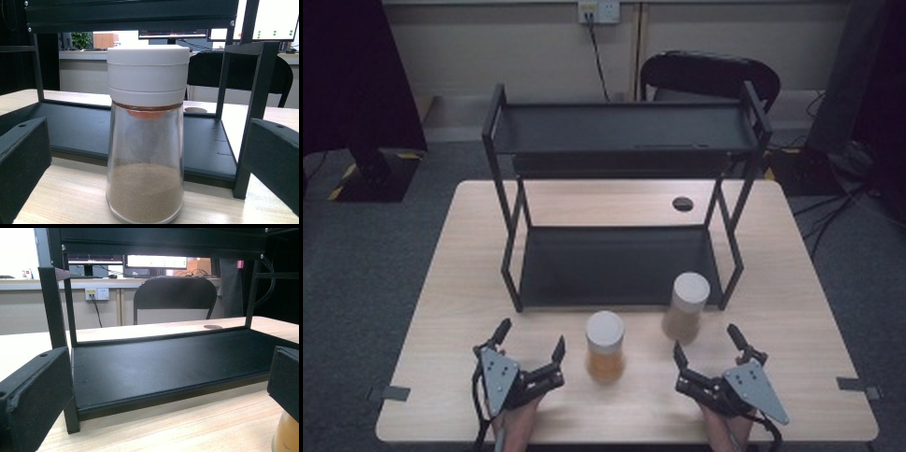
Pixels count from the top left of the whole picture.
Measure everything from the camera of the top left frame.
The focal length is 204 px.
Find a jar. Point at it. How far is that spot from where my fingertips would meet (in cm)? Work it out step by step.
Where the fingertips would meet: at (144, 123), depth ≈ 11.2 cm
Jar: at (145, 135), depth ≈ 14.1 cm
Forward = object depth - fingertip depth = 14.1 - 11.2 = 2.9 cm
Right of the fingertips ≈ 0.3 cm
Down from the fingertips ≈ 1.0 cm
Total distance = √(forward² + right² + down²) = √(2.9² + 0.3² + 1.0²) = 3.1 cm
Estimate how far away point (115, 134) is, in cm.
15.3
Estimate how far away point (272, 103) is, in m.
1.30
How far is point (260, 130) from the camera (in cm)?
8.2
